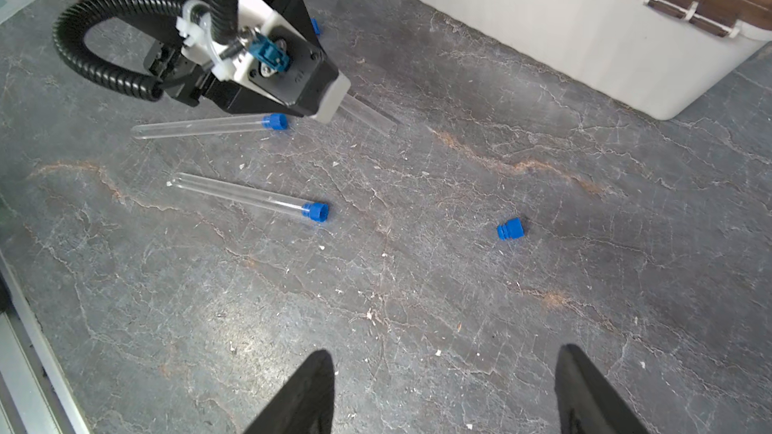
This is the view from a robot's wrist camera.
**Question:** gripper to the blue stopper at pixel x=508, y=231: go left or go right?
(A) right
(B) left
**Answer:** (A)

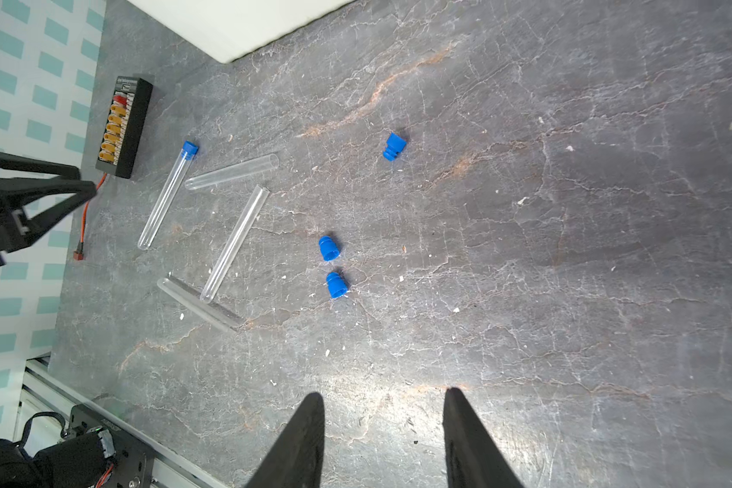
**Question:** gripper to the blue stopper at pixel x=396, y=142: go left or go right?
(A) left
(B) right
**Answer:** (B)

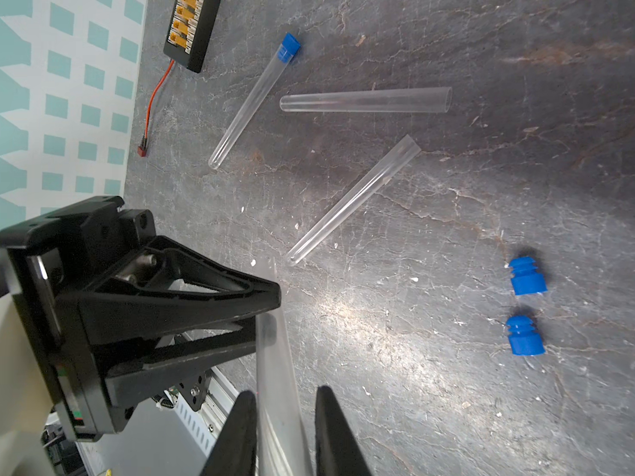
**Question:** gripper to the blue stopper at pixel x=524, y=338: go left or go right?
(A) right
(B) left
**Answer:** (A)

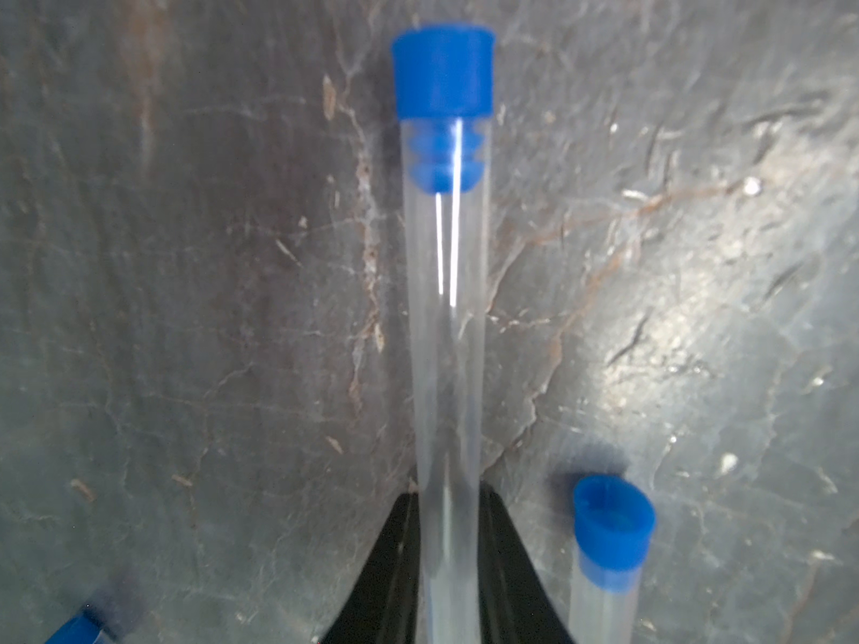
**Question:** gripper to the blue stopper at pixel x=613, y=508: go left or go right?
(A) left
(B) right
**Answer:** (B)

